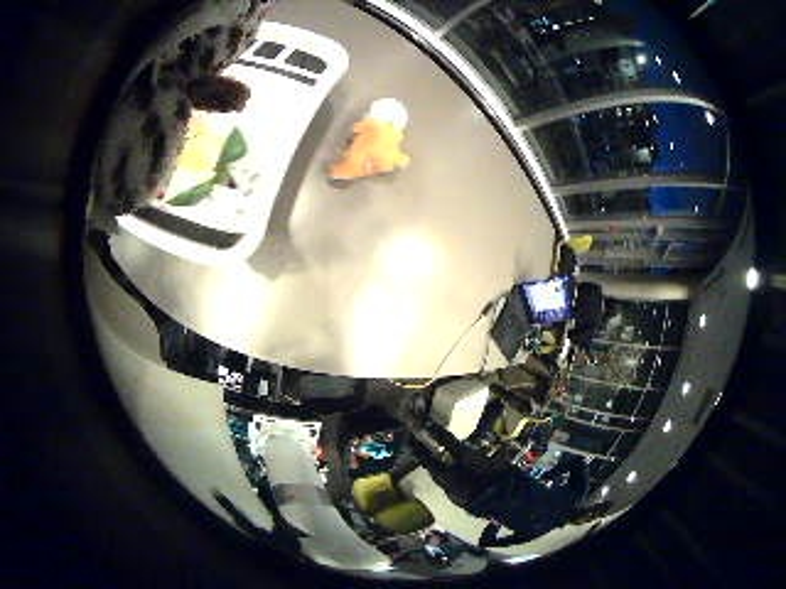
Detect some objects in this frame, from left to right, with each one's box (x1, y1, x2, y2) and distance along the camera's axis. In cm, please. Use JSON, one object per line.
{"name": "orange plush toy", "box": [329, 98, 410, 179], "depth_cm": 28.4}
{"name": "computer monitor", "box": [521, 275, 572, 324], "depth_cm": 71.4}

